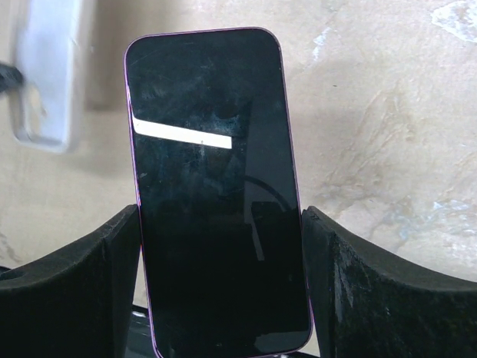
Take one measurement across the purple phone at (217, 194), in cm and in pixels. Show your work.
Physical size ≈ 6.8 cm
Edge pixels: (138, 203), (295, 186)
Apparent size = √((295 - 138)² + (203 - 186)²) = 158 px
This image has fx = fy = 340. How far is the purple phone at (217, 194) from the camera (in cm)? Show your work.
Depth = focal length · physical size / apparent size = 340 · 6.8 / 158 = 14.6 cm
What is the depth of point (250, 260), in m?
0.139
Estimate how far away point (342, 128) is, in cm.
22.4
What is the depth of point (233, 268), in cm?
13.8
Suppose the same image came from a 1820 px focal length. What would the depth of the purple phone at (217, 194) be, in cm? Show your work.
Depth = focal length · physical size / apparent size = 1820 · 6.8 / 158 = 78.3 cm
